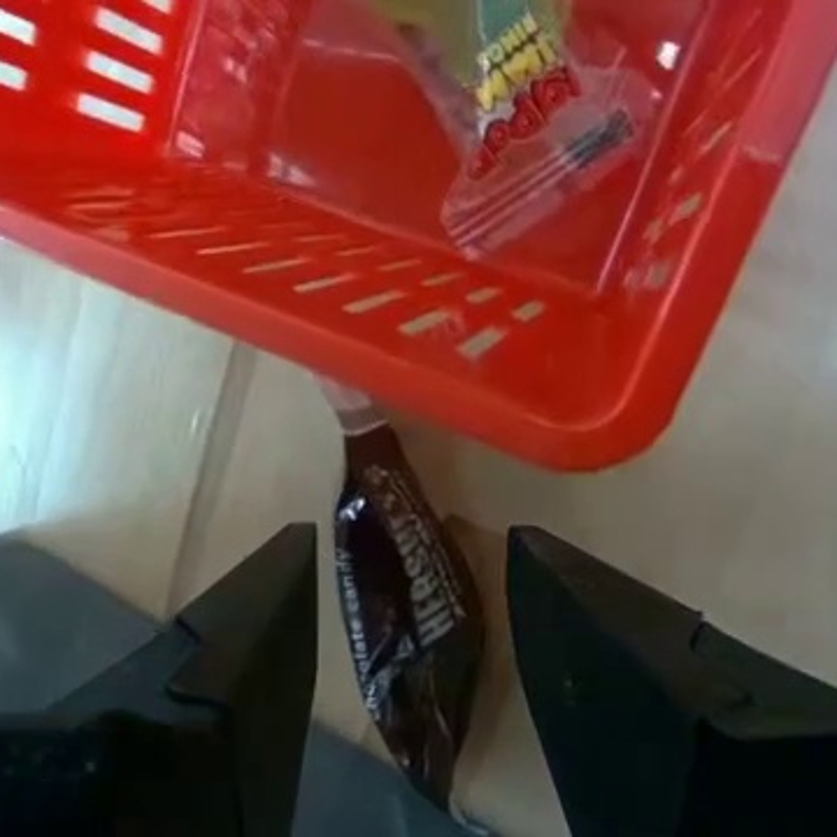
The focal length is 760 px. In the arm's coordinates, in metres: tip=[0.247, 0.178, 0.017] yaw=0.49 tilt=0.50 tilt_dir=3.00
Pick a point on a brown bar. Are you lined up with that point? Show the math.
Brown bar: at (403, 628)
Where the gripper would land: (448, 535)
Offset right in the image ≈ -0.005 m
Offset up in the image ≈ -0.014 m
Image right, in the arm's axes = (cos(yaw), sin(yaw)) = (cos(0.49), sin(0.49)) = (0.882, 0.471)
Image up, in the arm's axes = (-sin(yaw), cos(yaw)) = (-0.471, 0.882)
Move = offset right × image right + offset up × image up = -0.005 × (0.882, 0.471) + (-0.014) × (-0.471, 0.882) = (0.002, -0.015) m
New position = tip + move = (0.247, 0.178) + (0.002, -0.015) = (0.249, 0.163) m
Length of the move = √(0.002² + (-0.015)²) = 0.015 m
Lined up (within 0.02 m)? 0.015 < 0.02, so yes
